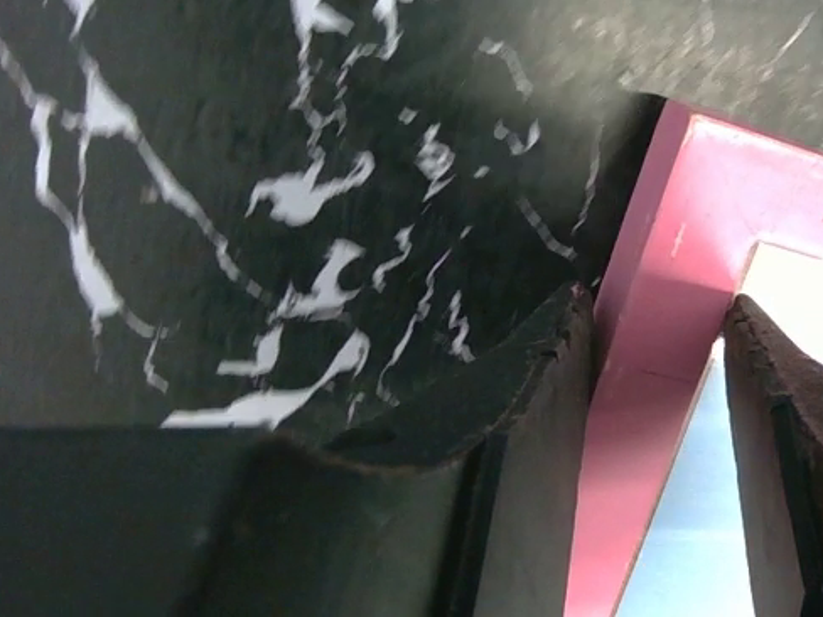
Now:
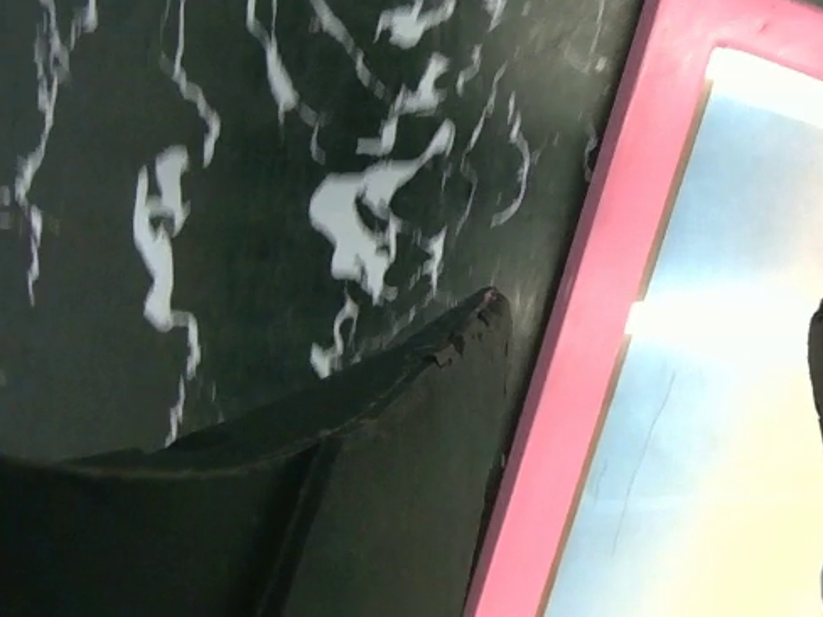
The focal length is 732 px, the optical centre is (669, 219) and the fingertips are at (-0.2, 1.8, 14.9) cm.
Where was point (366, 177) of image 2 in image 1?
[232, 414]
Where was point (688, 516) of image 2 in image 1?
out of view
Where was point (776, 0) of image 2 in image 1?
out of view
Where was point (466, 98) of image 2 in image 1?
[387, 298]
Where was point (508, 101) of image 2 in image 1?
[450, 302]
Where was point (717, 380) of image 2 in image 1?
out of view
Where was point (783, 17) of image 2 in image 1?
out of view
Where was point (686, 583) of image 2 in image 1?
out of view
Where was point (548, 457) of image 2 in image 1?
out of view
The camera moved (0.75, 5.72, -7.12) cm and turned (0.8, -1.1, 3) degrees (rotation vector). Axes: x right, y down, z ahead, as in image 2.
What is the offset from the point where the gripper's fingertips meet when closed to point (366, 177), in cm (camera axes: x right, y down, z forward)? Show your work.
Match in image 1: (232, 414)
Lens distortion: small
With the camera's turn undone = (232, 414) rotated by (-0.8, 1.1, -3) degrees = (260, 445)
Shift in y = 445 - 177 = 268 px
Pixels from centre = 445 - 219 = 226 px
Depth = (focal length * move down - pixels from centre * move ahead) / shift = (732 * 5.72 - 226 * (-7.12)) / 268 = (4187.04 - (-1609.12)) / 268 = 5796.16 / 268 = 21.6 cm
Right of the camera = (x - centre x) * depth / focal length = (366 - 669) * 21.6 / 732 = -8.9 cm
Down from the camera = (y - centre y) * depth / focal length = (177 - 219) * 21.6 / 732 = -1.2 cm
From the fingertips = (right, down, depth) - fingertips = (-8.9, -1.2, 21.6) - (-0.2, 1.8, 14.9) = (-8.7, -3.0, 6.7) cm
Between the fingers? no
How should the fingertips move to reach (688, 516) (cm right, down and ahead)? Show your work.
Match in image 1: out of view, so can't triangulate
Depth by eye ≈ 27.3 cm
Right of the camera = (x - centre x) * depth / focal length = (688 - 669) * 27.3 / 732 = 0.7 cm
Down from the camera = (y - centre y) * depth / focal length = (516 - 219) * 27.3 / 732 = 11.1 cm
From the fingertips = (right, down, depth) - fingertips = (0.7, 11.1, 27.3) - (-0.2, 1.8, 14.9) = (0.9, 9.3, 12.4) cm
Between the fingers? no
